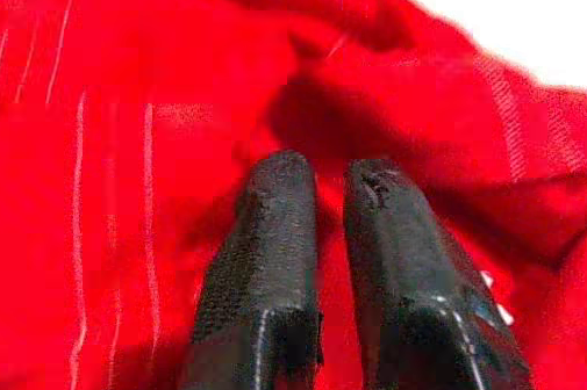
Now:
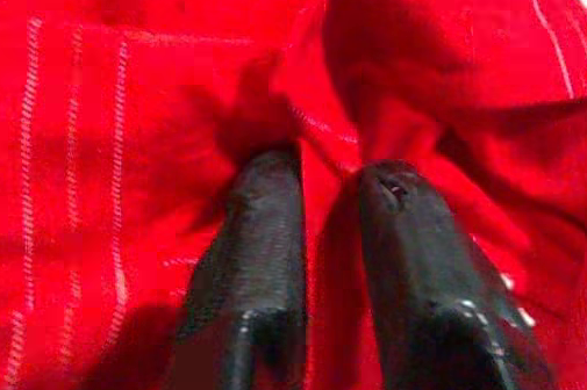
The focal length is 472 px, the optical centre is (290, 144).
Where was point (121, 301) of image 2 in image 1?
[156, 337]
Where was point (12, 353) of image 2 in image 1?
[72, 378]
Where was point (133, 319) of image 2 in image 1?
[165, 352]
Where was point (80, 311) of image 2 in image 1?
[125, 345]
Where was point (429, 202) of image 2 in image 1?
on the gripper
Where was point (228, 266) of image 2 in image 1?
on the gripper
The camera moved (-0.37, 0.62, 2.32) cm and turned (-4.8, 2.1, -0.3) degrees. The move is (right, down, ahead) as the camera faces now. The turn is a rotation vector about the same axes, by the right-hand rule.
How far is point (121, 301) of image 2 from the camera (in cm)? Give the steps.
Same point in image 1: (156, 337)
Lens distortion: small
With the camera's turn undone = (156, 337) rotated by (4.8, -2.1, 0.3) degrees = (141, 293)
Shift in x = 141 - 121 = 20 px
Pixels from centre = 141 - 290 = -149 px
Depth = (focal length * move right - pixels from centre * move ahead) / shift = (472 * (-0.37) - (-149) * 2.32) / 20 = (-174.64 - (-345.68)) / 20 = 171.04 / 20 = 8.6 cm
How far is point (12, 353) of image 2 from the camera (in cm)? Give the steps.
Same point in image 1: (72, 378)
Lens distortion: small
With the camera's turn undone = (72, 378) rotated by (4.8, -2.1, 0.3) degrees = (58, 333)
Shift in x = 58 - 12 = 46 px
Pixels from centre = 58 - 290 = -232 px
Depth = (focal length * move right - pixels from centre * move ahead) / shift = (472 * (-0.37) - (-232) * 2.32) / 46 = (-174.64 - (-538.24)) / 46 = 363.6 / 46 = 7.9 cm
